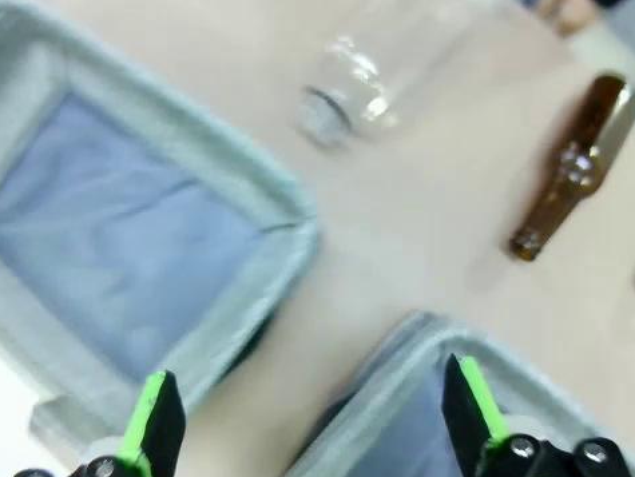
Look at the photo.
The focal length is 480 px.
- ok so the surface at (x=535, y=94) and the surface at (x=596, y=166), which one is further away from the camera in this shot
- The surface at (x=535, y=94)
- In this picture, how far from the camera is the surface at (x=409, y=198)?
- 0.377 meters
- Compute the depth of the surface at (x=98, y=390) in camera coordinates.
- 0.331 meters
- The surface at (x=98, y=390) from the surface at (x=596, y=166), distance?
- 0.427 meters
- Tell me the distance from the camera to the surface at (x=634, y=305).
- 0.375 meters
